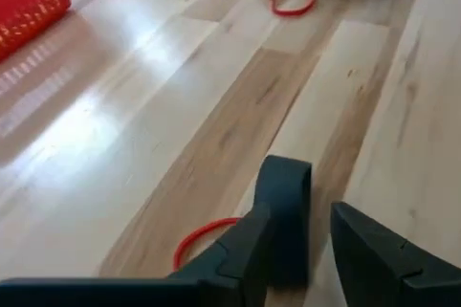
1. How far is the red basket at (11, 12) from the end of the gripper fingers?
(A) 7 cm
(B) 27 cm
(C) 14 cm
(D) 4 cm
B
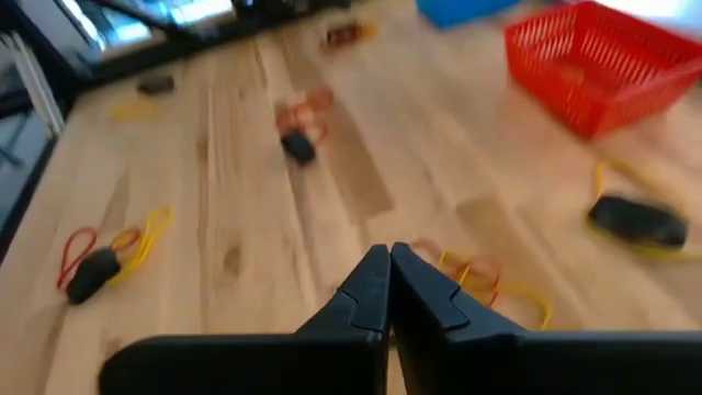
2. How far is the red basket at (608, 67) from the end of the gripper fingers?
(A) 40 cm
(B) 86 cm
A
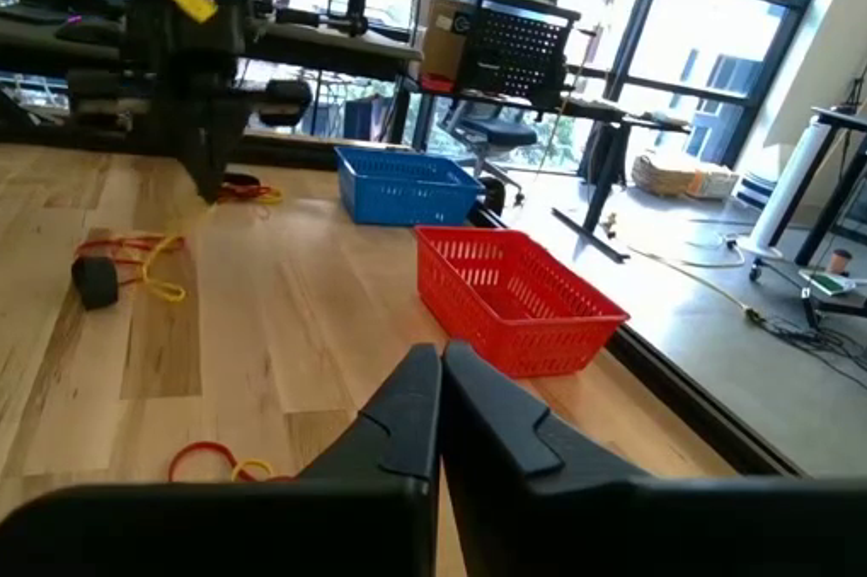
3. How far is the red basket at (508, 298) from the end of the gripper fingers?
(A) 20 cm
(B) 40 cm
B
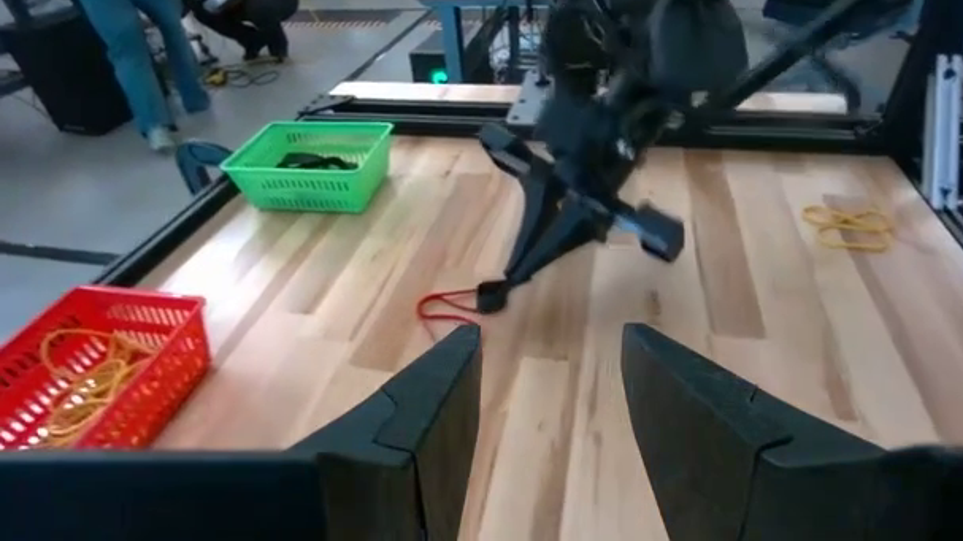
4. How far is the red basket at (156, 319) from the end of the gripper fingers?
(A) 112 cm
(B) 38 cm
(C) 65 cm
B
